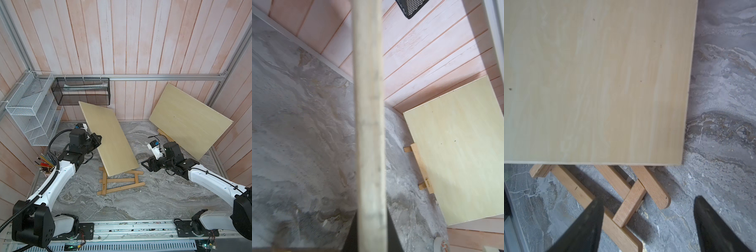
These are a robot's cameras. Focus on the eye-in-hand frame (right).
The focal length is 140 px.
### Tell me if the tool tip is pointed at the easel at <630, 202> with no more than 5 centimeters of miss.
No.

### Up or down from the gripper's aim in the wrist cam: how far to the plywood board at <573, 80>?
Up 5.7 centimeters.

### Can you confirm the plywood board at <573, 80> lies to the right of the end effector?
No.

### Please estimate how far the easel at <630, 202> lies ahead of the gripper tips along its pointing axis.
7.1 centimeters.

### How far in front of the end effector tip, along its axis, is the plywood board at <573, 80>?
10.1 centimeters.

